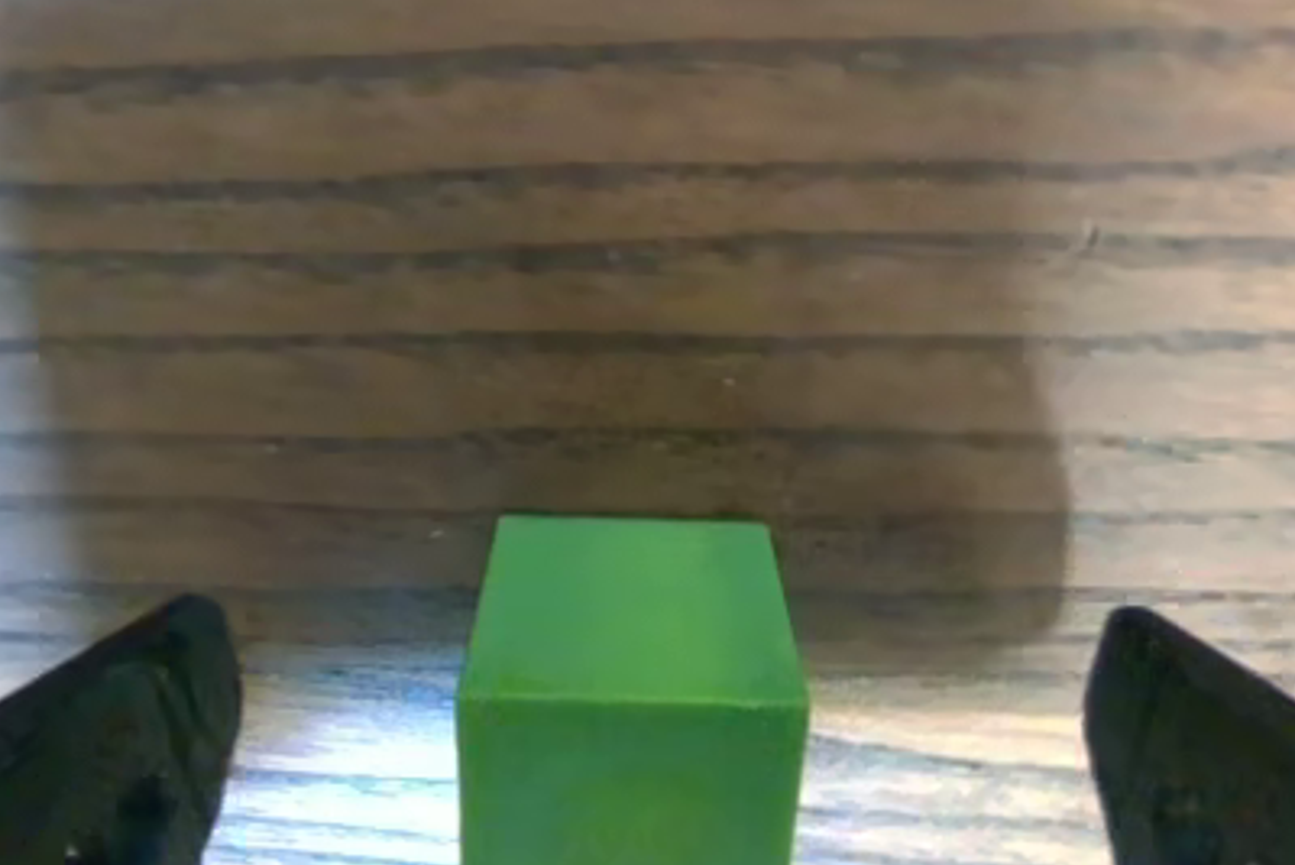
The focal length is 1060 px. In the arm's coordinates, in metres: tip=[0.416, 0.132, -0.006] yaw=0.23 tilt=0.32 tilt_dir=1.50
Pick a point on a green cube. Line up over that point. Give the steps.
Green cube: at (632, 707)
Going straight down, the gripper lands at: (666, 649)
Offset right in the image ≈ -0.004 m
Offset up in the image ≈ 0.007 m, after correcting for the viewing angle (in raw pixels, the point is below the landing spot)
Image right, in the arm's axes = (cos(yaw), sin(yaw)) = (cos(0.23), sin(0.23)) = (0.974, 0.228)
Image up, in the arm's axes = (-sin(yaw), cos(yaw)) = (-0.228, 0.974)
Move = offset right × image right + offset up × image up = -0.004 × (0.974, 0.228) + 0.007 × (-0.228, 0.974) = (-0.005, 0.006) m
Target = tip + move = (0.416, 0.132) + (-0.005, 0.006) = (0.411, 0.138) m
Distance to move = √((-0.005)² + 0.006²) = 0.008 m
Lined up before moving (within 0.02 m)? 0.008 < 0.02, so yes
